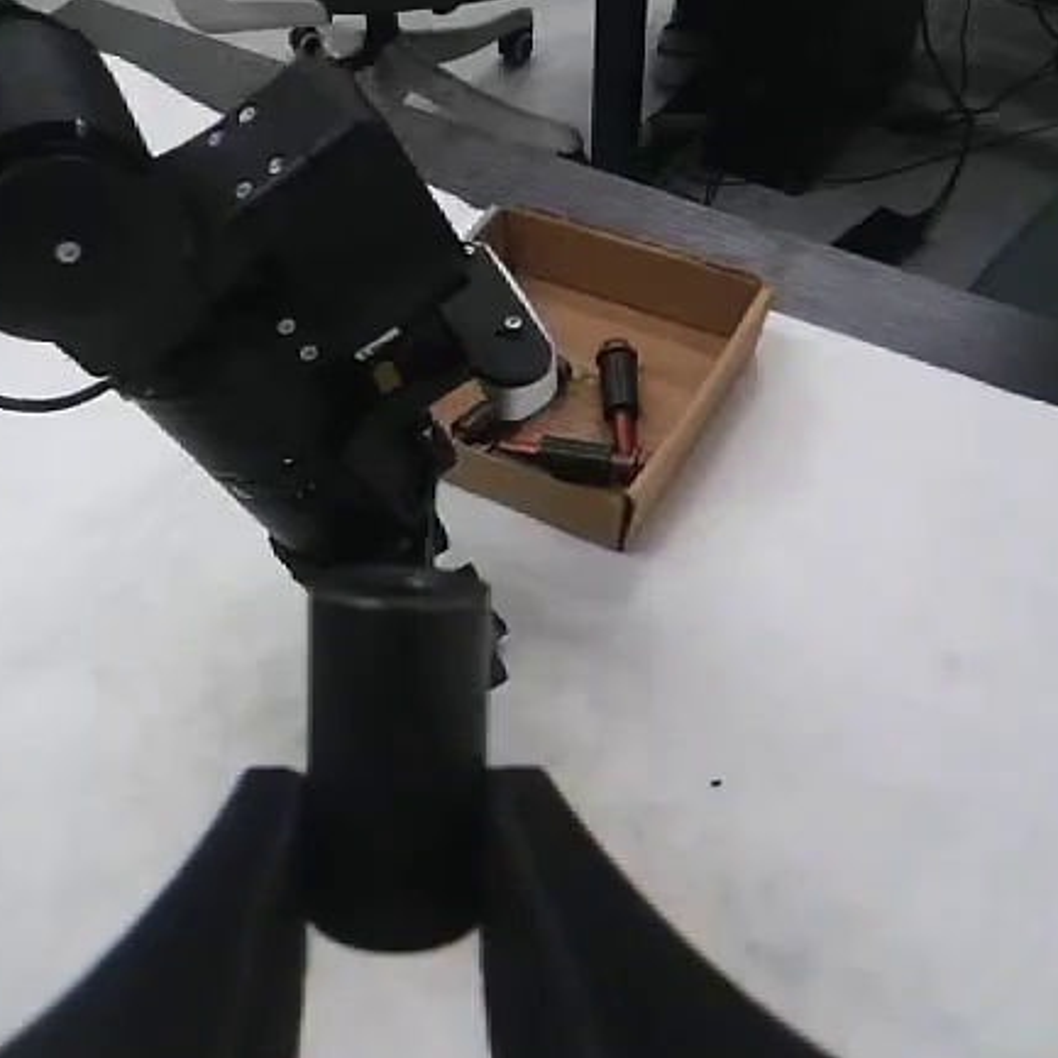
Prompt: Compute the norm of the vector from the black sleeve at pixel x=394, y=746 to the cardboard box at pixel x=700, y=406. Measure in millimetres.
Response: Just about 455 mm.

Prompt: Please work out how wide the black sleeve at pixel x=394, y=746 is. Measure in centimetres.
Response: About 1.7 cm across.

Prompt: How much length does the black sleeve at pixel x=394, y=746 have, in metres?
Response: Roughly 0.036 m at its longest.

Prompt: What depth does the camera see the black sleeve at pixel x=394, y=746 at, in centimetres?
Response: Close to 11.2 cm.

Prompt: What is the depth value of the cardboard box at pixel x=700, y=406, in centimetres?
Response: About 54.0 cm from the camera.

